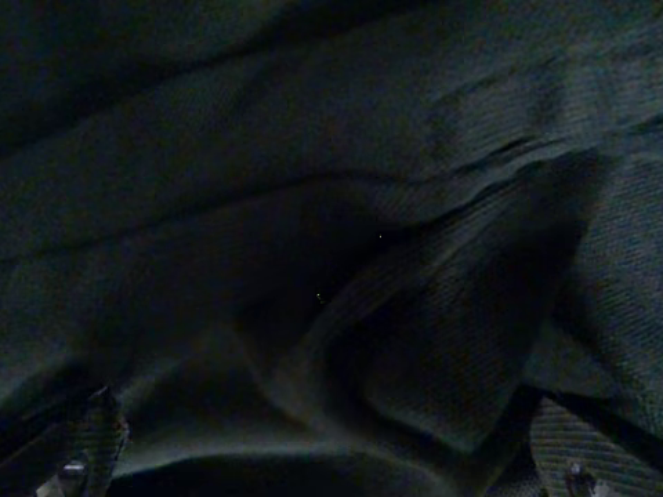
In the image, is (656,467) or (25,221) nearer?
(656,467)

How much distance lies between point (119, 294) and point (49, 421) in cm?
3.0

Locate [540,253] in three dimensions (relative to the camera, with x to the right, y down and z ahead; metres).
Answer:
(0.041, 0.001, 0.087)

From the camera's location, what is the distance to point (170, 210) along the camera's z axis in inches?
3.66

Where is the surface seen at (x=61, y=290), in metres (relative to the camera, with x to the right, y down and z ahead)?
(-0.060, 0.009, 0.099)

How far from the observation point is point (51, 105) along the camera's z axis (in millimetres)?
94

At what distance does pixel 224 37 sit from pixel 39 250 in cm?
6.2

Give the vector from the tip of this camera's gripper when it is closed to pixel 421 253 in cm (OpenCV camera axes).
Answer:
(1.9, -3.4, -0.7)

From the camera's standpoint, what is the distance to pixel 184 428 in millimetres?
104

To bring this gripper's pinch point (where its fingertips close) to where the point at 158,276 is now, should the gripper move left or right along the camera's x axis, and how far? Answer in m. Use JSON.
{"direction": "left", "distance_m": 0.036}

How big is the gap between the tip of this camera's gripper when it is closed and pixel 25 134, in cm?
8.8

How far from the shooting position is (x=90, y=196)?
9.5 centimetres

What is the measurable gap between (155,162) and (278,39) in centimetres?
3.5

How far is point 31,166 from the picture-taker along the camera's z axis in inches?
3.80

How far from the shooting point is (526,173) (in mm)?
83

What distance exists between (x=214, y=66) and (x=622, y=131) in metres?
0.08

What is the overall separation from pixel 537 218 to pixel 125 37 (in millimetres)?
88

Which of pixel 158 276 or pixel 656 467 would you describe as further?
pixel 158 276

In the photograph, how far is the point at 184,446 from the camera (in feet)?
0.34

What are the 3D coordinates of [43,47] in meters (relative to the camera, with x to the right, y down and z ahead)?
(-0.060, -0.042, 0.091)

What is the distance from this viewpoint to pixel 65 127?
3.71 inches

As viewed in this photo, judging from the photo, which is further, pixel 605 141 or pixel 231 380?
pixel 231 380

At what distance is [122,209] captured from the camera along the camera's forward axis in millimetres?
94
